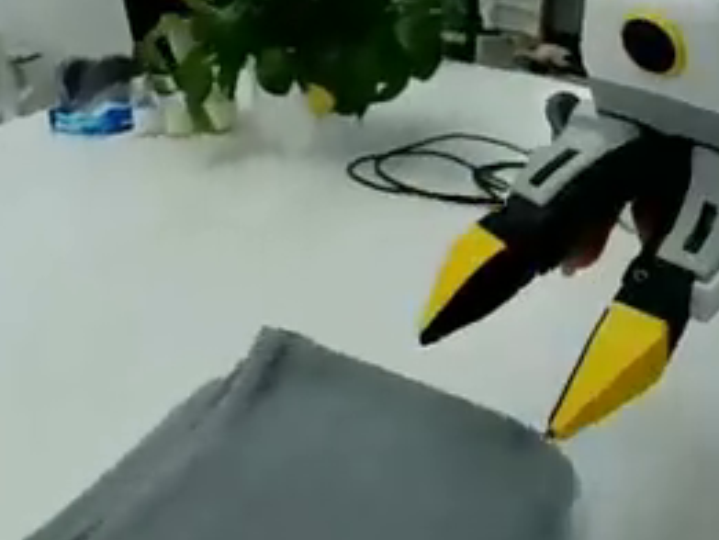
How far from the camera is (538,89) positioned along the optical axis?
4.547 ft

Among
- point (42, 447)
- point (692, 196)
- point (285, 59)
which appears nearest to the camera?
point (692, 196)

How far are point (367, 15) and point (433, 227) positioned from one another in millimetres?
262

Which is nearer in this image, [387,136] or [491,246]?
[491,246]

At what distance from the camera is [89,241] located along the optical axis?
468mm

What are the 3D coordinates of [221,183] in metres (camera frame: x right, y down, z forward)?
(-0.142, -0.094, 0.600)

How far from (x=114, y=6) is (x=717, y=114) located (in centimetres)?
318.9

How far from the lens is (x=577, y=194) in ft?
0.73

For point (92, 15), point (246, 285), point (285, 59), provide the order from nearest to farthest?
point (246, 285) → point (285, 59) → point (92, 15)

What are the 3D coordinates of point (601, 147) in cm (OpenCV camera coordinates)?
(10.2, -5.5, 23.0)

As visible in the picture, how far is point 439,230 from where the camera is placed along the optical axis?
1.701 feet

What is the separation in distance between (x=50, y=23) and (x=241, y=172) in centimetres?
300.4

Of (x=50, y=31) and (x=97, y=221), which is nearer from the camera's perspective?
(x=97, y=221)

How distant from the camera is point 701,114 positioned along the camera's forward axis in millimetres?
191

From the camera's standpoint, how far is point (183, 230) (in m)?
0.49

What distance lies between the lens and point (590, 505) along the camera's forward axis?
25.0cm

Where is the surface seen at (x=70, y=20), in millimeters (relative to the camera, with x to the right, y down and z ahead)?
(-1539, -1459, 2761)

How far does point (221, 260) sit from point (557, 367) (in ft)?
0.84

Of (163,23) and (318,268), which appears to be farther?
(163,23)

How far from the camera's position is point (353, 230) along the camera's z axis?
507mm

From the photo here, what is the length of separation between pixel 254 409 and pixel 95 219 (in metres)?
0.35

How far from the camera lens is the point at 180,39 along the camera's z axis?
65.2 cm

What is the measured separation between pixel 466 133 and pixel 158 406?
0.69m
